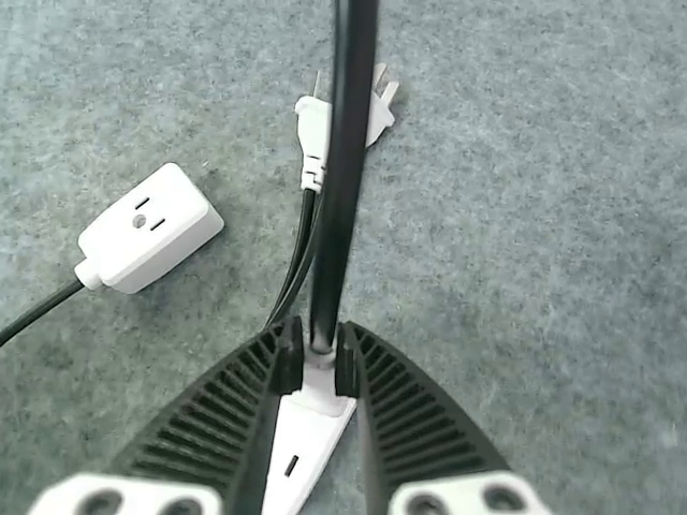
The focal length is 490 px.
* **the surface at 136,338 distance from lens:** 19.8 cm
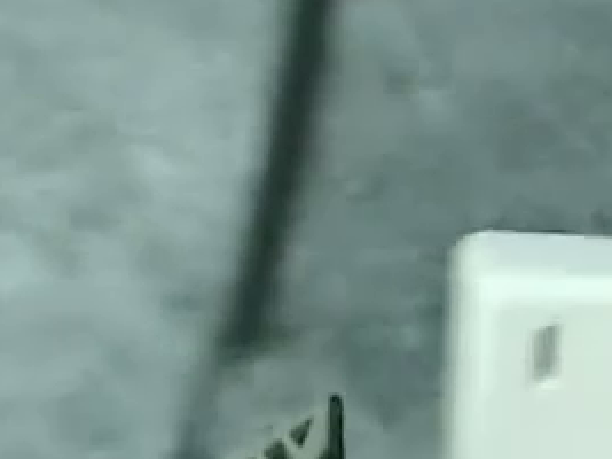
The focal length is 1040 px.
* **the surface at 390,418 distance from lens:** 13.0 cm
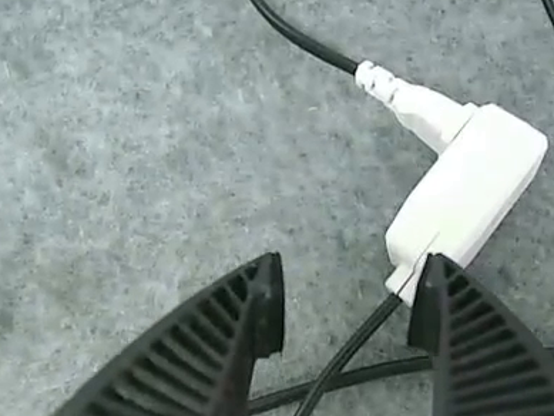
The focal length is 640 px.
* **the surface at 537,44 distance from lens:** 20.0 cm
